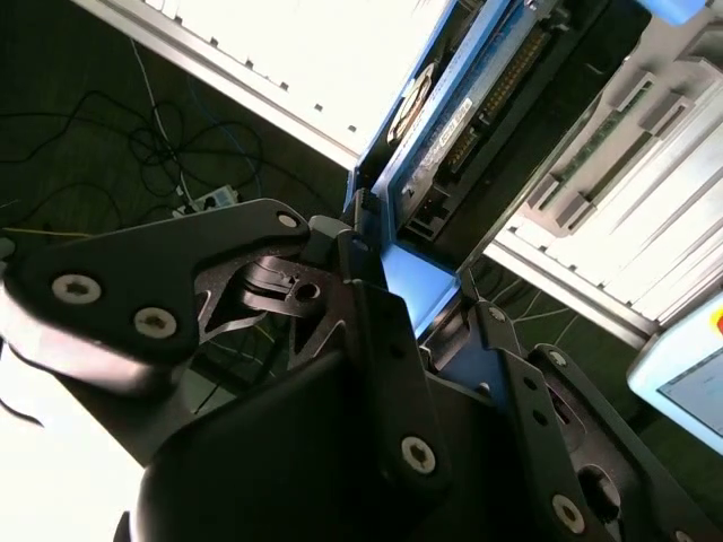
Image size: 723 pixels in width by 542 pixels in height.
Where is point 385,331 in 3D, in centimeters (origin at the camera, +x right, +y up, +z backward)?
(0.5, -1.2, -8.8)

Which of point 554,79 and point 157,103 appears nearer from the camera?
point 554,79

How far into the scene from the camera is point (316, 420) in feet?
0.236

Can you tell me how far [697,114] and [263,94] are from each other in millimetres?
407

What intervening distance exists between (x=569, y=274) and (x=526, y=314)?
104.9 cm

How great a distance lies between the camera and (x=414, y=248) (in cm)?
14.1

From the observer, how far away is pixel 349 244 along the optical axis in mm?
117

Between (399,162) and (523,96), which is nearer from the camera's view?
(523,96)

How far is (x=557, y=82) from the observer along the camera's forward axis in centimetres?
11.6

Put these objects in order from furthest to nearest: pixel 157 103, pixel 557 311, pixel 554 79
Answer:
1. pixel 557 311
2. pixel 157 103
3. pixel 554 79

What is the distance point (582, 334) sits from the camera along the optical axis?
4.873 ft

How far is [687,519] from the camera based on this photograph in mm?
87

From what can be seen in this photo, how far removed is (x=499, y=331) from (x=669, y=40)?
1.293 ft

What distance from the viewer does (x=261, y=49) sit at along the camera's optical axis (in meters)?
0.432

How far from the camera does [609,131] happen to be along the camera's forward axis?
38.9cm

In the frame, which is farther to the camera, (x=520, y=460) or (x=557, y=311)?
(x=557, y=311)

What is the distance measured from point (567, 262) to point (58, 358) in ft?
1.636

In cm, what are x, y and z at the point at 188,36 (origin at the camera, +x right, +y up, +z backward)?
(-17.0, 22.9, -43.6)

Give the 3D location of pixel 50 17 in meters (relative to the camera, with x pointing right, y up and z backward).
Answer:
(-0.879, 0.714, -1.255)

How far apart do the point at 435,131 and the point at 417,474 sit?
11.0 centimetres

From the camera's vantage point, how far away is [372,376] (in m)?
0.076

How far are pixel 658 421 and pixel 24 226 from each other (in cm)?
237.6

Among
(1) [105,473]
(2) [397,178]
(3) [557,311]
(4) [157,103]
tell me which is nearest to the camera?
(1) [105,473]
